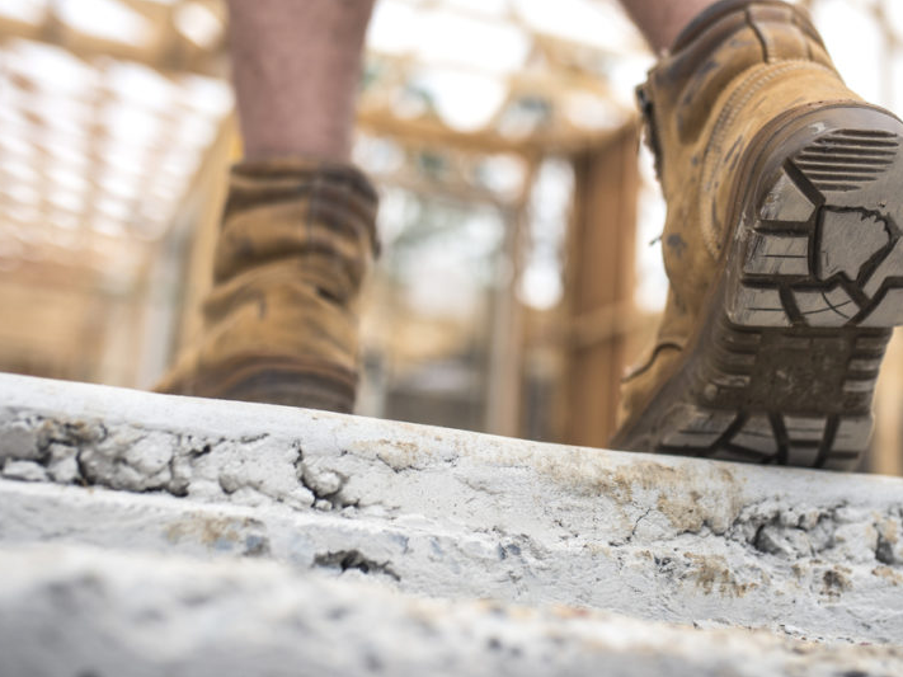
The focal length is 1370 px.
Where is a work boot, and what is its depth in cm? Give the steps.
Position in the image: (772, 245)
Edge pixels: (769, 460), (780, 3)
Apparent span = sqrt((780 - 769)^2 + (460 - 3)^2) = 457 px
Actual span: about 24.0 cm
Distance from the camera = focal length * actual span / apparent span = 1370 * 24.0 / 457 = 71.9 cm
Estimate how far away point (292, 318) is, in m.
0.822
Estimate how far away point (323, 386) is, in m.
0.814
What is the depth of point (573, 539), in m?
0.693
